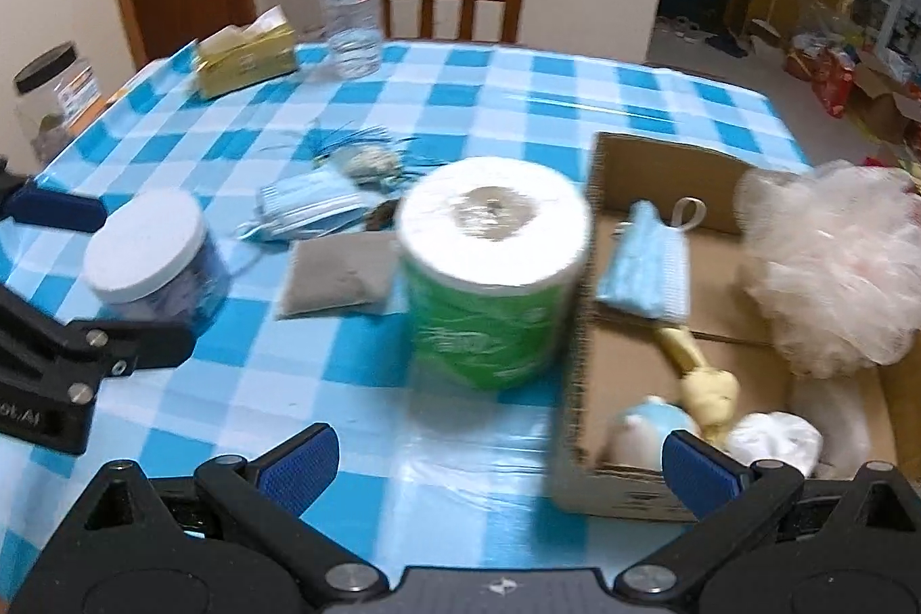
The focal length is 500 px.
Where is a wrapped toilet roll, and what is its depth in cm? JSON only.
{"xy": [493, 271], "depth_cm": 23.4}
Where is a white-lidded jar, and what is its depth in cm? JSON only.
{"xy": [155, 260], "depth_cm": 26.3}
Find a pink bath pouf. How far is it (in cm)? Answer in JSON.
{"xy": [842, 271], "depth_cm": 24.3}
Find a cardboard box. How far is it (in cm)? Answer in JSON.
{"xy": [656, 166], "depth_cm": 36.2}
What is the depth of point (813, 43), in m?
2.705
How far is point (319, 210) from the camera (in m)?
0.366
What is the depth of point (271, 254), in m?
0.367
